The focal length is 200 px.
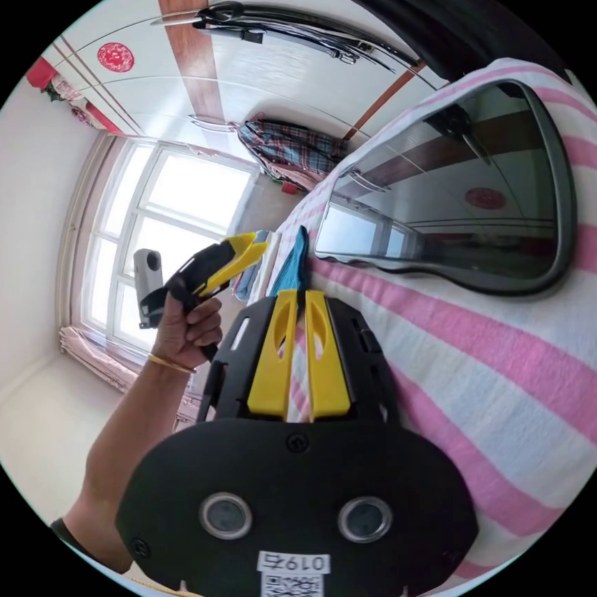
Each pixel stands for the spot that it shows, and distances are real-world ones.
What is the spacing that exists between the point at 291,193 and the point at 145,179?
99.45 inches

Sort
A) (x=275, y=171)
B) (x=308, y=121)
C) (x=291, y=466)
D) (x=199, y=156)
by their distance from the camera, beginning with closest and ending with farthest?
(x=291, y=466)
(x=308, y=121)
(x=275, y=171)
(x=199, y=156)

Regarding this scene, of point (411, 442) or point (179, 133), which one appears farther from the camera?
point (179, 133)

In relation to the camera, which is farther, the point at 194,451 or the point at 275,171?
the point at 275,171

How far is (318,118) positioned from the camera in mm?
1242

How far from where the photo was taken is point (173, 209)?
104.25 inches

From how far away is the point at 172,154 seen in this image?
7.714 feet

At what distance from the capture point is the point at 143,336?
3.021 m

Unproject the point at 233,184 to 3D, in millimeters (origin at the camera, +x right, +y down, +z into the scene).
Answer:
(-1082, -1867, 2820)

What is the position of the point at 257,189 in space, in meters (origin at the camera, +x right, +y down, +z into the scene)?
(-0.633, -1.644, 2.670)

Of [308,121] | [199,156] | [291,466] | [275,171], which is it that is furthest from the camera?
[199,156]

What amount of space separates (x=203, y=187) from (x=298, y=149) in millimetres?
2122

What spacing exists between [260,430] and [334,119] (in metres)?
1.929

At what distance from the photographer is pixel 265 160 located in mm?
1529

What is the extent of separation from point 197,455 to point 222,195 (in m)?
3.496

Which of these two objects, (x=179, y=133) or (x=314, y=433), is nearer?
(x=314, y=433)

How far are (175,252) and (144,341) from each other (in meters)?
1.863

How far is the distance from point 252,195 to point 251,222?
0.422m

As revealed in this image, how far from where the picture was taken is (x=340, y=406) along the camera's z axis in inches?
2.40

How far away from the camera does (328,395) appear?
0.209 feet

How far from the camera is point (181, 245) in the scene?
2.850 metres

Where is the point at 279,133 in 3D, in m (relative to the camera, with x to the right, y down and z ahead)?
(-0.171, -1.424, 1.336)

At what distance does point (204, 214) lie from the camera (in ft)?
9.273
